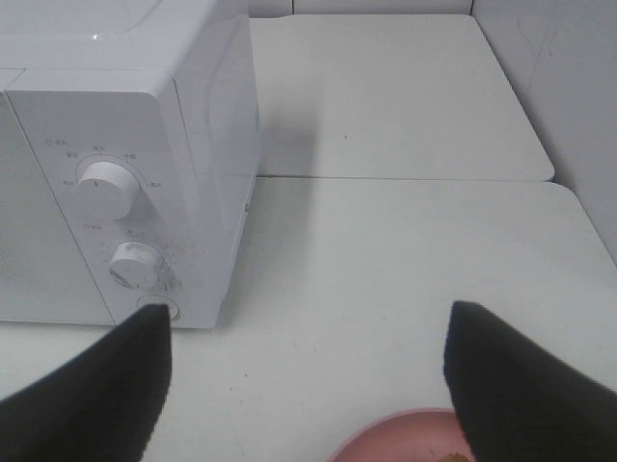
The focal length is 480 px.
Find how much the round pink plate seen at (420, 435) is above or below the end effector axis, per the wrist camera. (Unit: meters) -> 0.207 down
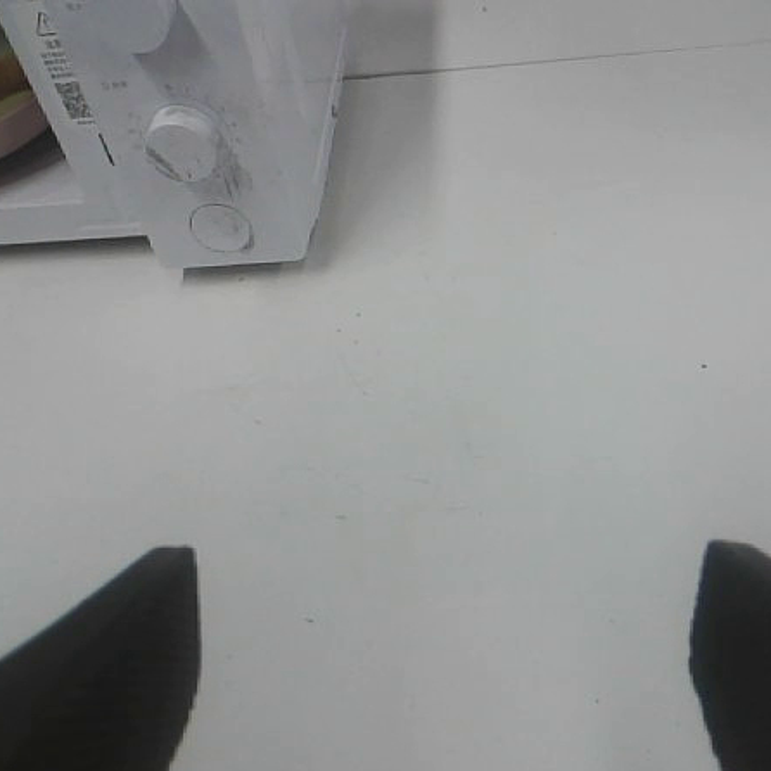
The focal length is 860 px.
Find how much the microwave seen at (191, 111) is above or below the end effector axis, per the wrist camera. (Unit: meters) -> 0.042 up
